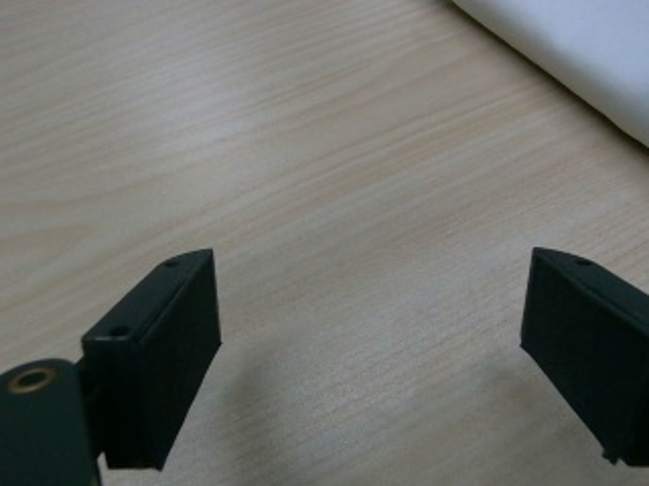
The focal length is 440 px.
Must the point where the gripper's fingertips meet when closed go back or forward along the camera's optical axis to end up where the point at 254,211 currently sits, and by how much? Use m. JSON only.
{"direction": "forward", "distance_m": 0.030}

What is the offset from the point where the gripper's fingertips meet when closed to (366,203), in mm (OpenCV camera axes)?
(1, -20, 28)

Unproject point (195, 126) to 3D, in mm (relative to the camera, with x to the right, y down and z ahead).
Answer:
(-50, -45, 172)

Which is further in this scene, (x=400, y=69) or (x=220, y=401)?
(x=400, y=69)

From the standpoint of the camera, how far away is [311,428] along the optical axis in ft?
0.336

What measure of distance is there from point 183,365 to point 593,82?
0.155m

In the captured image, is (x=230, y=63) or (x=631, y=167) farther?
(x=230, y=63)

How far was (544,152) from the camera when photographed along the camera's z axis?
0.146 m

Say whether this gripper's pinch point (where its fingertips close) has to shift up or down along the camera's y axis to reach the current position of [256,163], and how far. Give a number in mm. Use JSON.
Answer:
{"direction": "up", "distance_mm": 36}

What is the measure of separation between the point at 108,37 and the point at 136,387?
21.3 centimetres

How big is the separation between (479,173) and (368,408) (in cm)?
8.5

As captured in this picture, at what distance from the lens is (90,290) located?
0.431 ft

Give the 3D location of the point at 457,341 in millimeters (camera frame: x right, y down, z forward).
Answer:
(34, 25, 111)

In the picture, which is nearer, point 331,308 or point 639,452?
point 639,452

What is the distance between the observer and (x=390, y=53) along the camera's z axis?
7.42 inches

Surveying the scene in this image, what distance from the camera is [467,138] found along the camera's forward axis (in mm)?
154

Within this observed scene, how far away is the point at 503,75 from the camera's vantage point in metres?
0.172

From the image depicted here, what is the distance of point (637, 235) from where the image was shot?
0.123 metres

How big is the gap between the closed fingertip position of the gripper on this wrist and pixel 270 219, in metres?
0.043

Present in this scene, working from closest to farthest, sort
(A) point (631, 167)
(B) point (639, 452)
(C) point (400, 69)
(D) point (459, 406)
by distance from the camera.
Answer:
(B) point (639, 452) < (D) point (459, 406) < (A) point (631, 167) < (C) point (400, 69)

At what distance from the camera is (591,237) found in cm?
12.5

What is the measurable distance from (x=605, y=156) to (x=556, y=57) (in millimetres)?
42

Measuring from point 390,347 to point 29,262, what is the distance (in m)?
0.115

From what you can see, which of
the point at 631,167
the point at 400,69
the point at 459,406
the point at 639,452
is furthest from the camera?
the point at 400,69

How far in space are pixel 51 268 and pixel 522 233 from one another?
143 mm

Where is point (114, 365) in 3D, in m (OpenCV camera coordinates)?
(-0.030, 0.018, 0.064)

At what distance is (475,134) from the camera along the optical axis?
15.4 cm
